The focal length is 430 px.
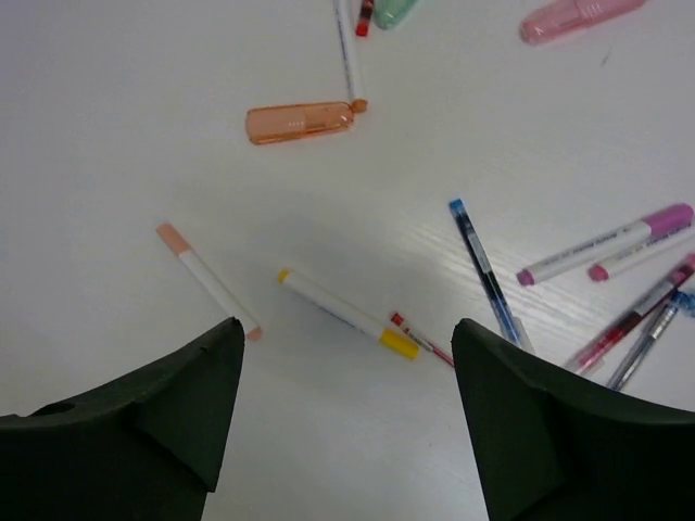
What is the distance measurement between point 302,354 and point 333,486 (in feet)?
0.352

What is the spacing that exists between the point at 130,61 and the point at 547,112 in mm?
343

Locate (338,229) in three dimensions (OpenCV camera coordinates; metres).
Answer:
(-0.013, -0.028, 0.334)

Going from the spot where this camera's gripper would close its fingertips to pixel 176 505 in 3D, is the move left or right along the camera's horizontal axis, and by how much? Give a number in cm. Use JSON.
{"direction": "left", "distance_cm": 3.6}

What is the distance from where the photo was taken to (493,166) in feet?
1.038

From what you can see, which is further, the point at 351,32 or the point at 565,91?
the point at 351,32

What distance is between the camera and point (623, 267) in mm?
296

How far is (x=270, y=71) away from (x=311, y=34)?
0.141ft

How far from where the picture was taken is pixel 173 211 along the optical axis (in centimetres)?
35.6

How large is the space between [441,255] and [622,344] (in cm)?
14.2

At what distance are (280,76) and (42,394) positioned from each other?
0.346 meters

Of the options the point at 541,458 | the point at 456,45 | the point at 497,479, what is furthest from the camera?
the point at 456,45

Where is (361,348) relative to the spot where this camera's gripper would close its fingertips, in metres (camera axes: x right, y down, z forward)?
(0.007, 0.043, 0.183)

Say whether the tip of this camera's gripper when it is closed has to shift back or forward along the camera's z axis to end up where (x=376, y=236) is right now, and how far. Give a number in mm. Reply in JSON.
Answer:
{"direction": "forward", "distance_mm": 181}

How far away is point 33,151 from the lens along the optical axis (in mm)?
377

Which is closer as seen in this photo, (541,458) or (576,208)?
(541,458)

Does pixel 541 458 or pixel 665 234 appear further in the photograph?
pixel 665 234

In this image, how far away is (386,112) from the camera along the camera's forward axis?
0.328 m

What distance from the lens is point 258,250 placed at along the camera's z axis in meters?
0.344

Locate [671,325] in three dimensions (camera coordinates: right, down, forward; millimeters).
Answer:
(223, 42, 298)

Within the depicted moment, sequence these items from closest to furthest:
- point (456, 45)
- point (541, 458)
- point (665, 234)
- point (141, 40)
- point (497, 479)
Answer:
point (541, 458) < point (497, 479) < point (665, 234) < point (456, 45) < point (141, 40)

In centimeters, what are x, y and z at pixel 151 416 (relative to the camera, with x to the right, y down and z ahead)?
(-3.9, 2.9, 8.0)

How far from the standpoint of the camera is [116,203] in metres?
0.364

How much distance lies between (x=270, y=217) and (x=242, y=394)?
145 mm

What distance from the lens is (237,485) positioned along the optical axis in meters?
0.347

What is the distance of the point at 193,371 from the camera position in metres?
0.102

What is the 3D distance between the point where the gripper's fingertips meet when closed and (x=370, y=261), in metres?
0.184
